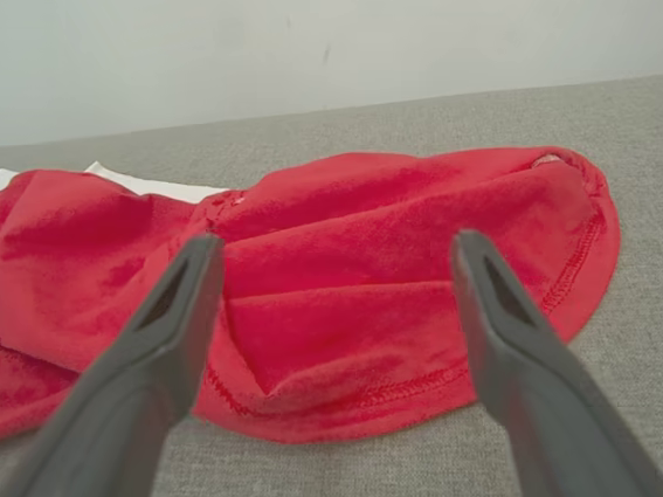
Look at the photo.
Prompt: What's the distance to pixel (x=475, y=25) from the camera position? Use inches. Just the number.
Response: 22.1

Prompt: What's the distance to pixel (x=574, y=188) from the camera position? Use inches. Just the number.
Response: 9.5

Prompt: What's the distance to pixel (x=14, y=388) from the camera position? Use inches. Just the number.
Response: 8.5

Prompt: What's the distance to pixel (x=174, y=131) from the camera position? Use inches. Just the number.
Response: 18.1

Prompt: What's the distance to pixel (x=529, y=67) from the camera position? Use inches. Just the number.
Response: 22.6

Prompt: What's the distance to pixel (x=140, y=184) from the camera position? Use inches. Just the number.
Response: 14.1

